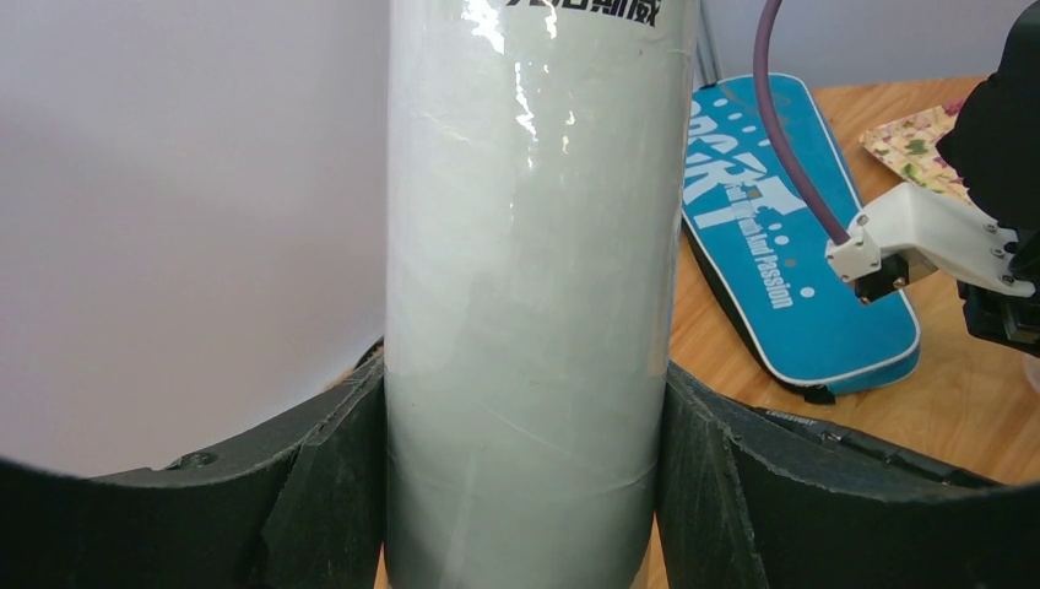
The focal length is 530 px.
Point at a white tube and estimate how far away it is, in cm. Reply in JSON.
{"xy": [540, 91], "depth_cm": 8.4}
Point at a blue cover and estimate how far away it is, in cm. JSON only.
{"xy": [828, 342], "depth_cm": 38.0}
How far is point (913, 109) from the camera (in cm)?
62.0
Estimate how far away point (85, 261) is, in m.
0.52
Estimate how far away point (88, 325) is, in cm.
53.1
